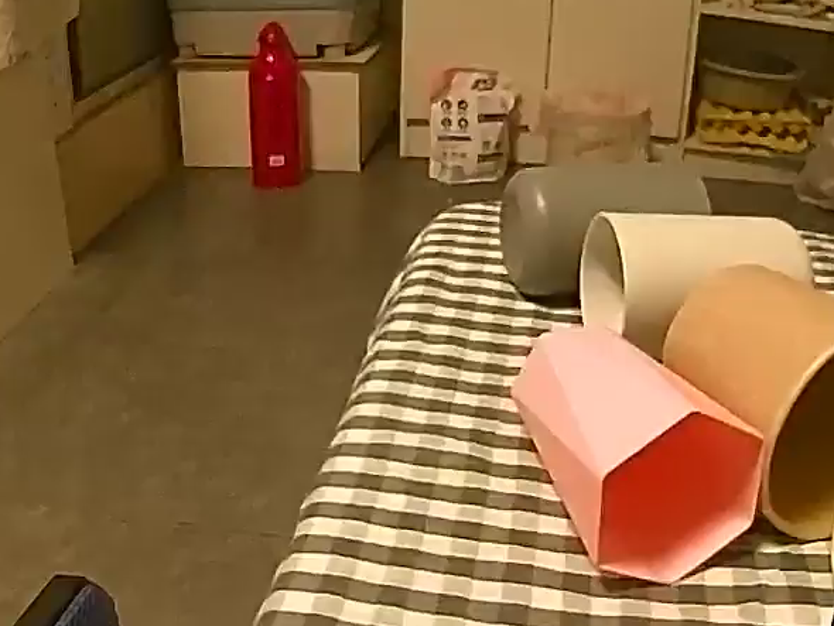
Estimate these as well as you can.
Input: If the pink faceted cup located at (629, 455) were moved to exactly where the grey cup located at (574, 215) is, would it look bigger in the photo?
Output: No.
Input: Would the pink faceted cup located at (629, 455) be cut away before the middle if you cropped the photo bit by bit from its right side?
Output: Yes.
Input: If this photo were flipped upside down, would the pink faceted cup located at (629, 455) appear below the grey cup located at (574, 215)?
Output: No.
